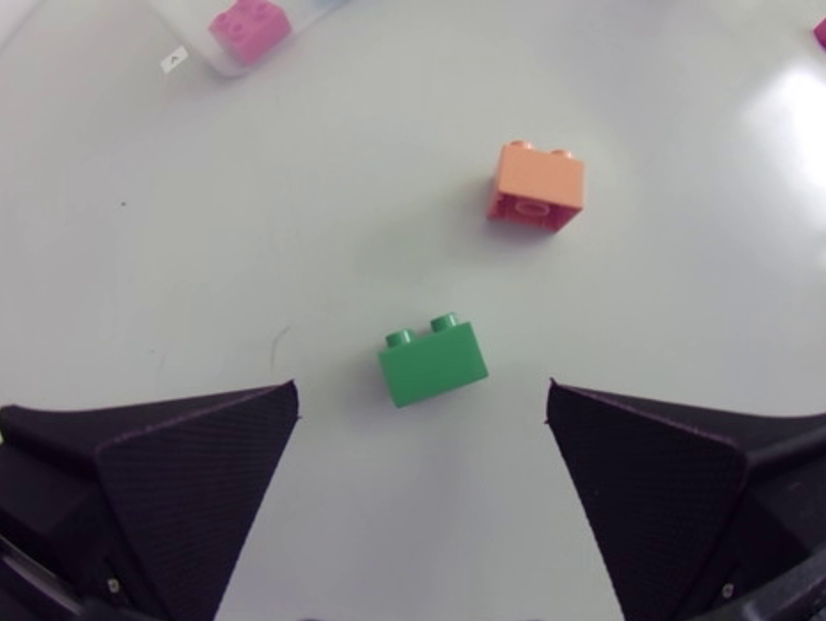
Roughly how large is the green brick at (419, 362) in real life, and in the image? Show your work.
Physical size ≈ 3.2 cm
Endpoints: (382, 375), (478, 342)
Size in pixels = √((478 − 382)² + (375 − 342)²) = 102 px
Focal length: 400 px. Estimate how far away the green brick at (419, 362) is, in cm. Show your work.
Distance = focal length × physical size / size in pixels = 400 × 3.2 / 102 = 12.5 cm
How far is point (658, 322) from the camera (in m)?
0.154
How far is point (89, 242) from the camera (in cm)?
17.0
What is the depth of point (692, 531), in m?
0.044
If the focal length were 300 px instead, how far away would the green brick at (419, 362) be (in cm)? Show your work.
Distance = focal length × physical size / size in pixels = 300 × 3.2 / 102 = 9.4 cm
